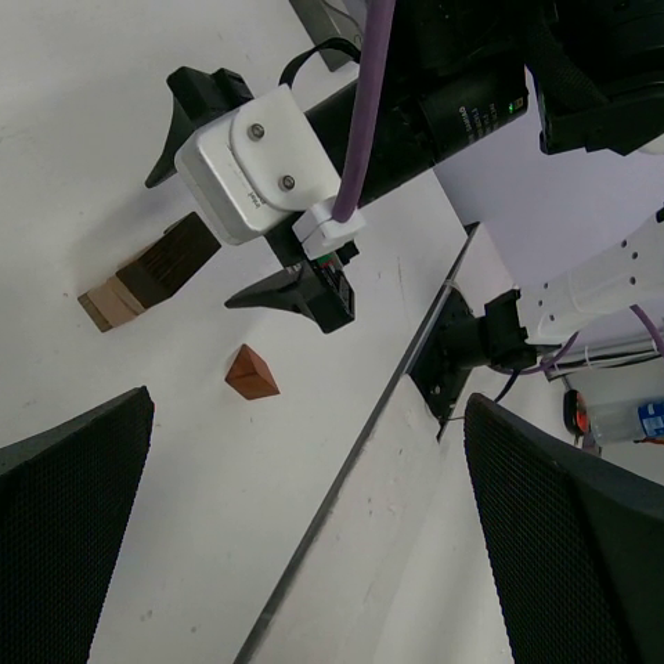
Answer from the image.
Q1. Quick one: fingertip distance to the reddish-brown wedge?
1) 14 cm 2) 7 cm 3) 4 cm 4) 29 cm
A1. 4)

